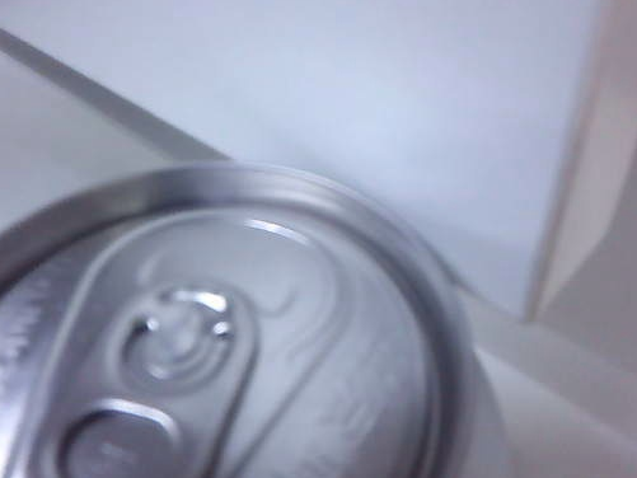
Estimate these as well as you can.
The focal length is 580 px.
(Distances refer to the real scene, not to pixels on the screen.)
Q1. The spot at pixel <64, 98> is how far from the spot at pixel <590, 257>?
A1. approx. 292 millimeters

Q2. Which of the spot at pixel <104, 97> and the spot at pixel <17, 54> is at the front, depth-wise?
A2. the spot at pixel <104, 97>

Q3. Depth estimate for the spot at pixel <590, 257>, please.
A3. approx. 216 millimeters

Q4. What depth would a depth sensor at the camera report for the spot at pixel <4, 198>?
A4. approx. 269 millimeters

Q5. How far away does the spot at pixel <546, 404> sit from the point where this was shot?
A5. approx. 176 millimeters

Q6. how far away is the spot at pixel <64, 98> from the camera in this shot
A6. approx. 337 millimeters

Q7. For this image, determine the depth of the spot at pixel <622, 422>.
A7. approx. 171 millimeters

